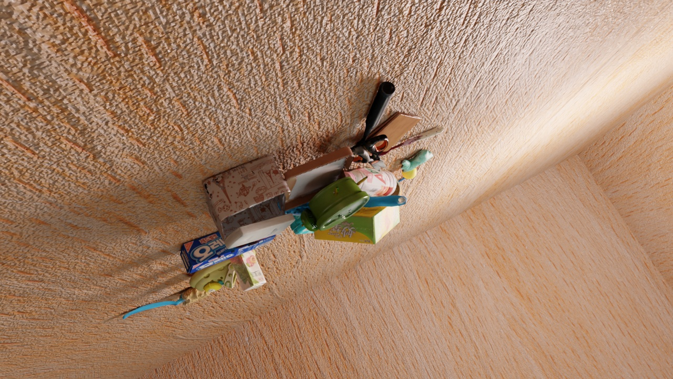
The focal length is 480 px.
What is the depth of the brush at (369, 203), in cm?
108.6
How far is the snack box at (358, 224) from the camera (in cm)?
119.7
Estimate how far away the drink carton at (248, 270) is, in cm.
120.8
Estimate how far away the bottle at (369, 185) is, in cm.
116.0
